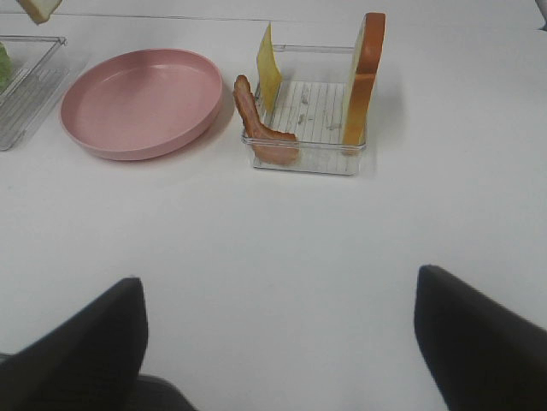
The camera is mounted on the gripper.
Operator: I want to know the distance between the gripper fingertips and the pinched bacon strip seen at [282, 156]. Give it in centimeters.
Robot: roughly 35.2 centimeters
